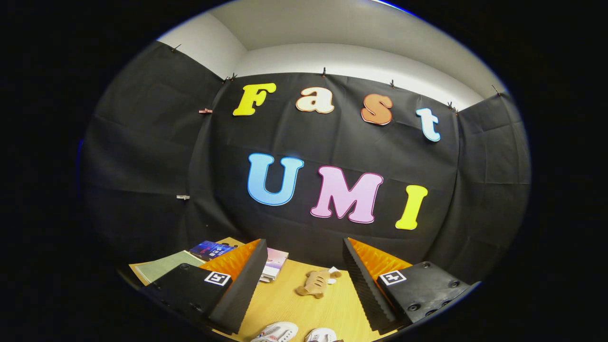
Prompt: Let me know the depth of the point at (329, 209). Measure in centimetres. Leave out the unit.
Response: 81.2

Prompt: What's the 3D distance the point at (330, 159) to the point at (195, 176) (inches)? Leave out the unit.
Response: 37.7

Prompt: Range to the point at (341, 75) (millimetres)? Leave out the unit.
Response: 867

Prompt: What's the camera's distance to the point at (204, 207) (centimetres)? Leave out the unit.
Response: 93.9

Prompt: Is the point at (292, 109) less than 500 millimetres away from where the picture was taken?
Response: nope

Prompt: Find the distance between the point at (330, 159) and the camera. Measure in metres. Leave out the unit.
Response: 0.827

